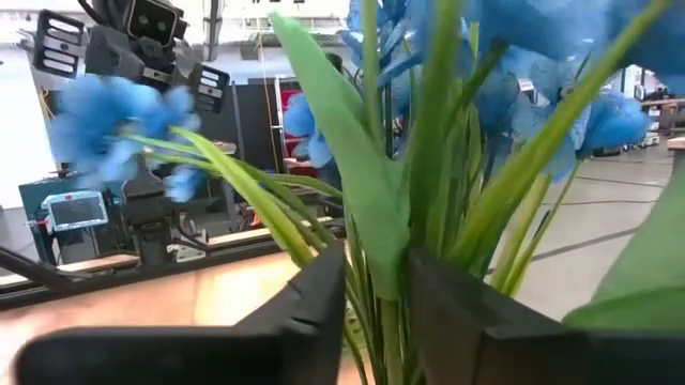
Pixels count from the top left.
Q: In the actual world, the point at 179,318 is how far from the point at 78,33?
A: ~35.4 centimetres
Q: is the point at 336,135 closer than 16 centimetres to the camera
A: Yes
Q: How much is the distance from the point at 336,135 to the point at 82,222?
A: 259.9 centimetres or so.
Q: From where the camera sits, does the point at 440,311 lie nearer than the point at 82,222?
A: Yes
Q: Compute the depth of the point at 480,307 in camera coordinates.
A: About 6.5 centimetres from the camera.
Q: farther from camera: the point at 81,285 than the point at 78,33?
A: Yes
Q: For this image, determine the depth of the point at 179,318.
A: Estimated at 46.5 centimetres.
